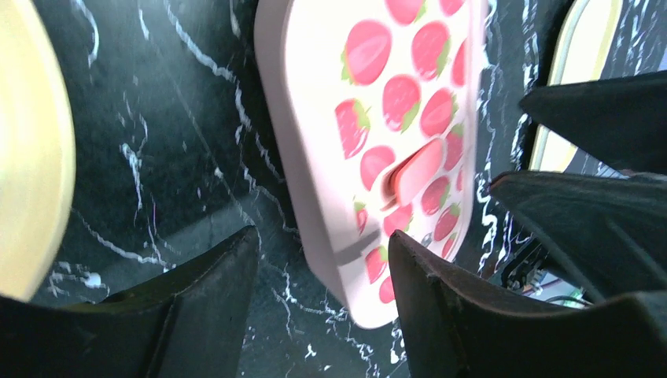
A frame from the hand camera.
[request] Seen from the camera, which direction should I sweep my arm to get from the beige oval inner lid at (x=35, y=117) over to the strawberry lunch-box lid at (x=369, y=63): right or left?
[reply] Right
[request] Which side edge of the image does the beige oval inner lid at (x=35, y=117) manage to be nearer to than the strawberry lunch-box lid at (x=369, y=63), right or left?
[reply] Left
